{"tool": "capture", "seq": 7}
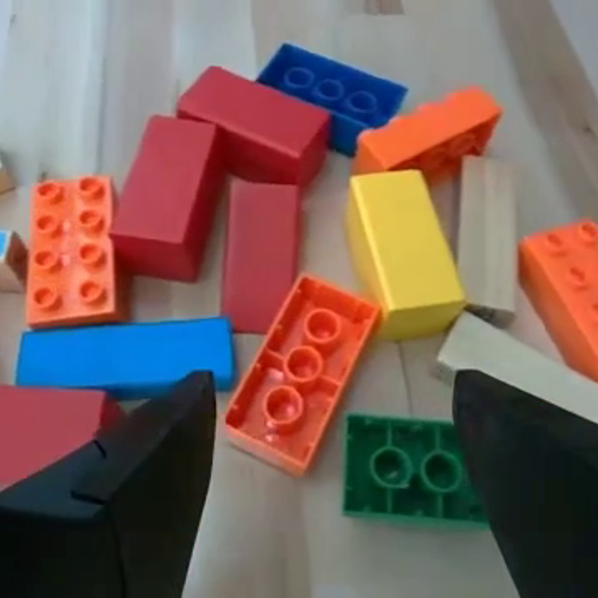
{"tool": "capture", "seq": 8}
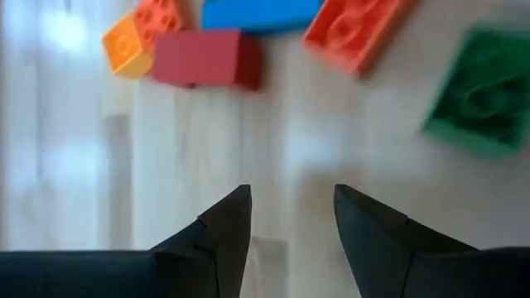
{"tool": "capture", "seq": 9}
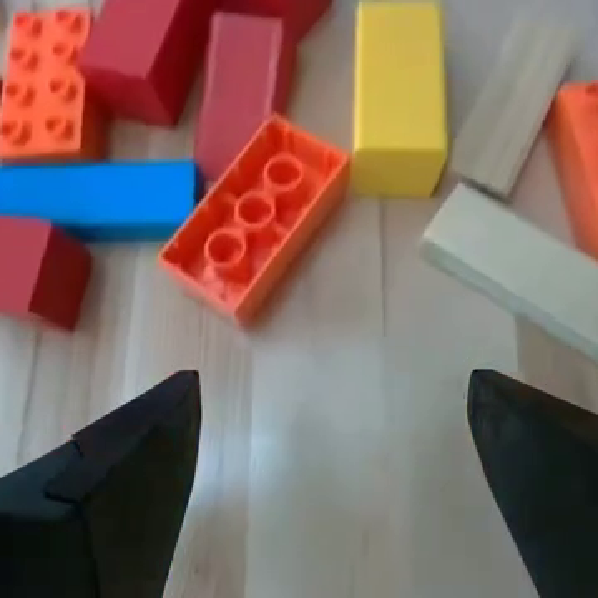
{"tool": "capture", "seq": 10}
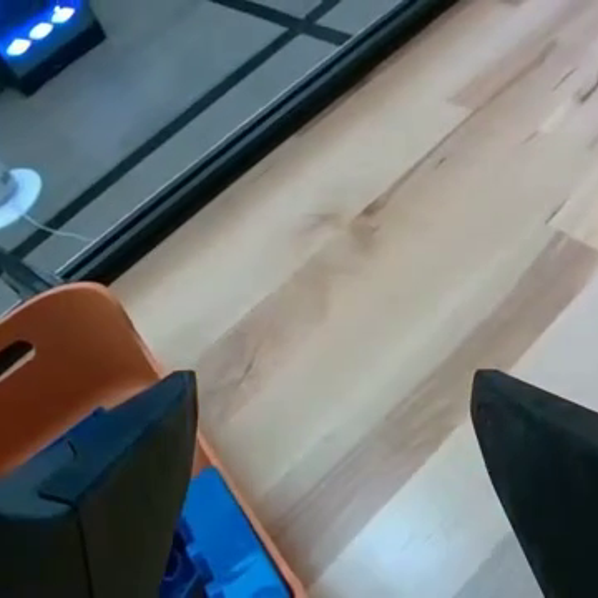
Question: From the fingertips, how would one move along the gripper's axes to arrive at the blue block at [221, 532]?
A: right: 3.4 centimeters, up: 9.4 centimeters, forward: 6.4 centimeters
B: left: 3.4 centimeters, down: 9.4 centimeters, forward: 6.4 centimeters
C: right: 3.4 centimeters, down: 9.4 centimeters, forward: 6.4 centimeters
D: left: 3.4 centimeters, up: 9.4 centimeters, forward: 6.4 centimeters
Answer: B: left: 3.4 centimeters, down: 9.4 centimeters, forward: 6.4 centimeters

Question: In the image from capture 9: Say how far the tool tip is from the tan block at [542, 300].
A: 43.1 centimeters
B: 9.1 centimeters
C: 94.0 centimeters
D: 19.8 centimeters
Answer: B: 9.1 centimeters

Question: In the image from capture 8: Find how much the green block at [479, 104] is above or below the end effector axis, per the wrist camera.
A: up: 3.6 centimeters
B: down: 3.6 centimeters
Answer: A: up: 3.6 centimeters

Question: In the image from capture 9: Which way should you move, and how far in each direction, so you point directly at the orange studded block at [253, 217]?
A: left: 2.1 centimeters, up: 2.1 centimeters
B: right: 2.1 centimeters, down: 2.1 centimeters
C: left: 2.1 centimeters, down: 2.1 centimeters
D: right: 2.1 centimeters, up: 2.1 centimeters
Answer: A: left: 2.1 centimeters, up: 2.1 centimeters

